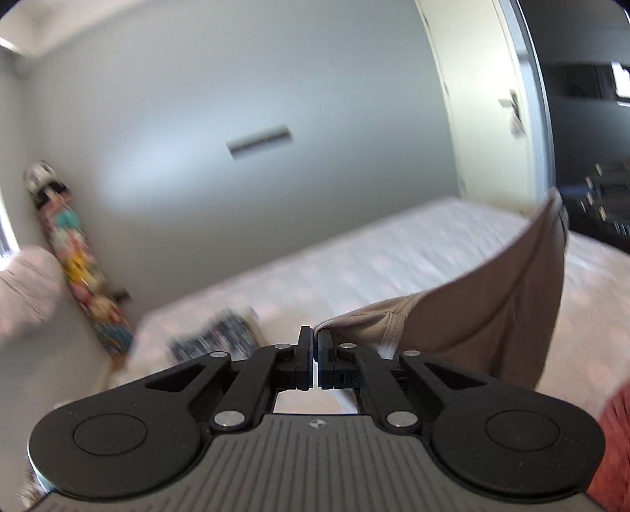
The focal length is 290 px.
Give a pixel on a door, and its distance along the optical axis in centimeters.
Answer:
(484, 110), 181.6 centimeters

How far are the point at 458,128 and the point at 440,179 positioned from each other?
50.7 centimetres

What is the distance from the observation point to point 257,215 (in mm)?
1983

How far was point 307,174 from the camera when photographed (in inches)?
79.21

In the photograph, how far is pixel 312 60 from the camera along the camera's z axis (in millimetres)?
1753

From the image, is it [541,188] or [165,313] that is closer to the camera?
[165,313]

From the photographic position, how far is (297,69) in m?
1.746

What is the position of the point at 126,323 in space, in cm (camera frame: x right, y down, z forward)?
(-140.7, 44.8, 181.3)

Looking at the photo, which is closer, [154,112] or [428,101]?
[154,112]

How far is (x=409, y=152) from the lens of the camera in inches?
86.62

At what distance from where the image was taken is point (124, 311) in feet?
6.132

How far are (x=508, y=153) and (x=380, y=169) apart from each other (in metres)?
1.067

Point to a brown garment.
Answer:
(484, 315)

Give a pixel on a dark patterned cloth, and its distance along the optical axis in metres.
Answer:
[220,338], 0.717 metres

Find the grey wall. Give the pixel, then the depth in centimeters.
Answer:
[236, 98], 169.4 centimeters

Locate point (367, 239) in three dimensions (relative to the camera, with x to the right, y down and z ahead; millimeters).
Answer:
(231, -108, 1313)

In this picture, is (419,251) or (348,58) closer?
(419,251)

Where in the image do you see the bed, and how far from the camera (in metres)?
(354, 260), 1.158 metres

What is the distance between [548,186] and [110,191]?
3.070 m

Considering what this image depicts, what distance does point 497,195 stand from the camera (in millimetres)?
2104

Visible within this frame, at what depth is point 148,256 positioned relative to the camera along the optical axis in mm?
1817

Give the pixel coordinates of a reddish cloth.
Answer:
(614, 441)

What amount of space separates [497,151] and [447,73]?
0.817m
